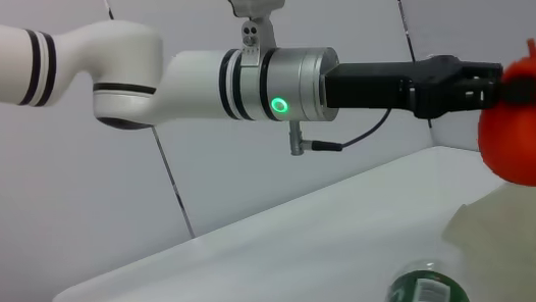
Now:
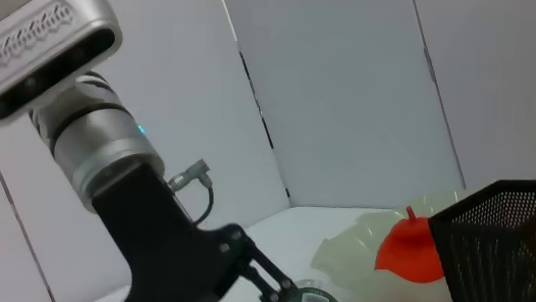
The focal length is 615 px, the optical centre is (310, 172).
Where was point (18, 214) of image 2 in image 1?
[160, 135]
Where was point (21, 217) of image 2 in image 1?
[162, 139]
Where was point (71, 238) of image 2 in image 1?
[208, 162]
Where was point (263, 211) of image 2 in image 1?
[403, 148]
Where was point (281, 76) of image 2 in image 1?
out of view
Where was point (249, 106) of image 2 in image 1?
[397, 31]
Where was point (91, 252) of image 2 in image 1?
[226, 177]
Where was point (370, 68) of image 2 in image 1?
out of view
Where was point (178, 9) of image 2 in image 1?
out of view
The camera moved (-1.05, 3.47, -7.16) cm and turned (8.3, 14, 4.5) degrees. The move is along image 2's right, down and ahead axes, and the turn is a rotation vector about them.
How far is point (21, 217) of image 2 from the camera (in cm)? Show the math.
Match in image 1: (162, 139)
Lens distortion: small
With the camera's turn undone = (162, 139) rotated by (-8.3, -14, -4.5) degrees = (-10, 249)
Shift in y = 249 - 217 = 32 px
Pixels from centre = 249 - 172 = 77 px
Depth = (focal length * move down - pixels from centre * move ahead) / shift = (615 * 3.47 - 77 * (-7.16)) / 32 = (2134.05 - (-551.32)) / 32 = 2685.37 / 32 = 83.9 cm
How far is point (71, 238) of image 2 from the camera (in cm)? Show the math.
Match in image 1: (208, 162)
Lens distortion: small
With the camera's turn undone = (208, 162) rotated by (-8.3, -14, -4.5) degrees = (45, 270)
Shift in y = 270 - 238 = 32 px
Pixels from centre = 270 - 172 = 98 px
Depth = (focal length * move down - pixels from centre * move ahead) / shift = (615 * 3.47 - 98 * (-7.16)) / 32 = (2134.05 - (-701.68)) / 32 = 2835.73 / 32 = 88.6 cm
